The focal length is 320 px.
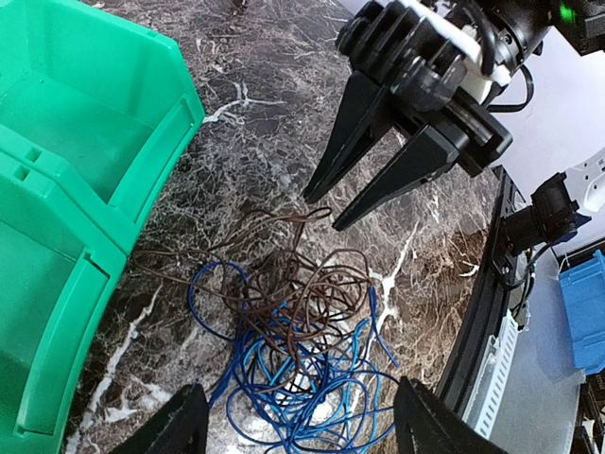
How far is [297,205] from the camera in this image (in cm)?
27.2

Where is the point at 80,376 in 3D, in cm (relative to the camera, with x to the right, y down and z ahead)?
(-12.4, 8.6, 14.7)

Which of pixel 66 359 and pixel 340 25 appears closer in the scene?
pixel 66 359

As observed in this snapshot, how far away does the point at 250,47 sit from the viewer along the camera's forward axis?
1.076ft

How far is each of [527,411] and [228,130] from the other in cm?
53.3

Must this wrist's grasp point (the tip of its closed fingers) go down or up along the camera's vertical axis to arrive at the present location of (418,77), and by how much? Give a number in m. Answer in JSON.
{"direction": "up", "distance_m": 0.095}

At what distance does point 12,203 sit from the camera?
11.9 cm

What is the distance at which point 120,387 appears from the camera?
15.6cm

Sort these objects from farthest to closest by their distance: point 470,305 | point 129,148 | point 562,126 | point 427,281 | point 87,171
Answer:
point 562,126 → point 470,305 → point 427,281 → point 129,148 → point 87,171

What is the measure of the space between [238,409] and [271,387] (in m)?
0.03

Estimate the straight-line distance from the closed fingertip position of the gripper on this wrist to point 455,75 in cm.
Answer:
11.1

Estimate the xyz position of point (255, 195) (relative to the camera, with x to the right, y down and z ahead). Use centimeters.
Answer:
(-3.1, -2.6, 25.5)

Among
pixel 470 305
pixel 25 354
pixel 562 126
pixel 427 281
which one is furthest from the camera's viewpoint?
pixel 562 126

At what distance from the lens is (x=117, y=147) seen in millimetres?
208

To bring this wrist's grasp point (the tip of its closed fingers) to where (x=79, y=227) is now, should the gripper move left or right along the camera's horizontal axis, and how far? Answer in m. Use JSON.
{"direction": "left", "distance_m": 0.101}

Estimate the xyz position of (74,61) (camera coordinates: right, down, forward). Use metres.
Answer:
(-0.164, -0.124, 0.180)

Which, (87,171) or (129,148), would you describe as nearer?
(87,171)

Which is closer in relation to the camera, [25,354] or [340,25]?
[25,354]

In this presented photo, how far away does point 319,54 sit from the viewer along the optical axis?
393 mm

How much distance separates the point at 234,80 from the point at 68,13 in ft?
0.57

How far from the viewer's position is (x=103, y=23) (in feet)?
0.51

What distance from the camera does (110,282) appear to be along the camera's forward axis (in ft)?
0.49

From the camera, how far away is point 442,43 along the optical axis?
76 mm

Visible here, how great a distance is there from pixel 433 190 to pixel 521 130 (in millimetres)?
343

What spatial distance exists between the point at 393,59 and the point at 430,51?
1.4 cm

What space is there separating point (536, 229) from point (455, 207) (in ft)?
0.47

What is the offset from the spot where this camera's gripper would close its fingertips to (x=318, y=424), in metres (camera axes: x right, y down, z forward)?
(0.014, 0.086, 0.111)
